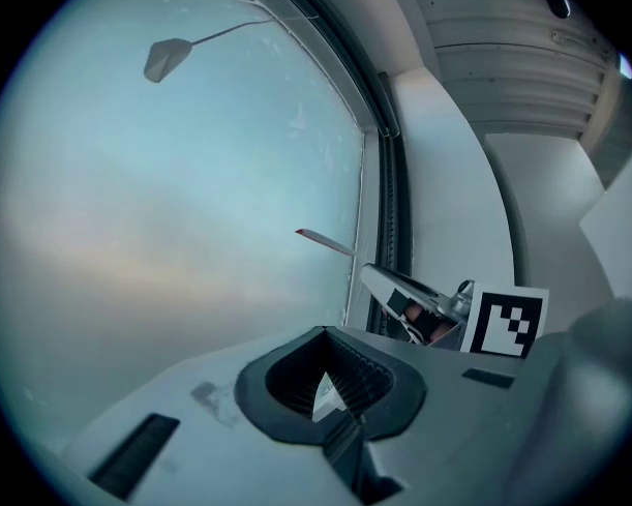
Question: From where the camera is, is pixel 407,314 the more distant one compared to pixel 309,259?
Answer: no

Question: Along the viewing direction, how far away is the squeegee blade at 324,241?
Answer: about 25.1 cm

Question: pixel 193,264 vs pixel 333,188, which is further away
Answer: pixel 333,188

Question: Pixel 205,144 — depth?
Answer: about 11.0 cm

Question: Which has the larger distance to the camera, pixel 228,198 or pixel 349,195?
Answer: pixel 349,195

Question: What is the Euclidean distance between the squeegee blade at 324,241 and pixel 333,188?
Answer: about 10.8 cm

